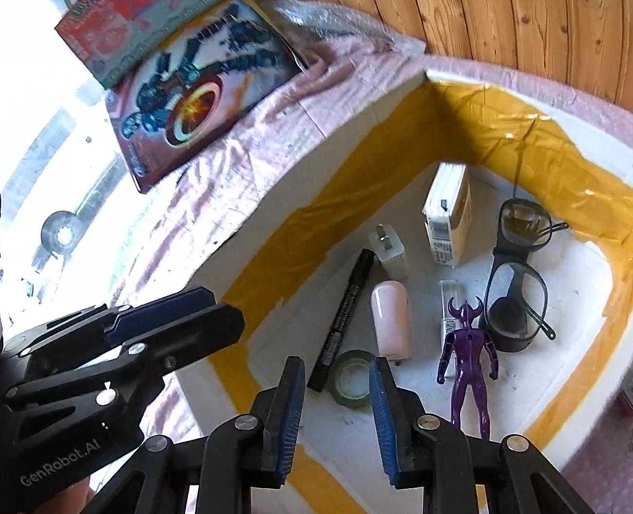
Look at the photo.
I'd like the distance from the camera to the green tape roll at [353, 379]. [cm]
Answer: 22.5
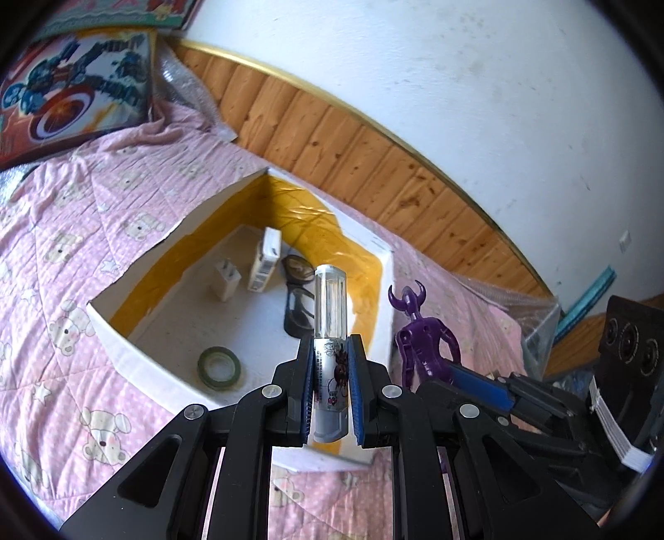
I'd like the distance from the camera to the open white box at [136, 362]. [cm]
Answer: 12.5
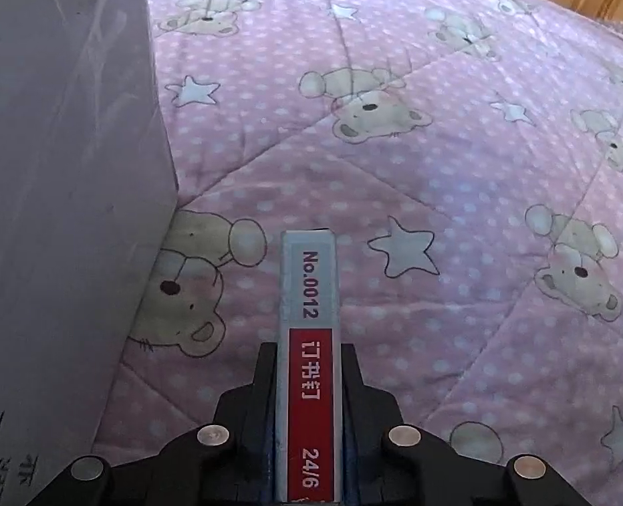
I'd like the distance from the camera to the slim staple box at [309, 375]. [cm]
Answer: 8.9
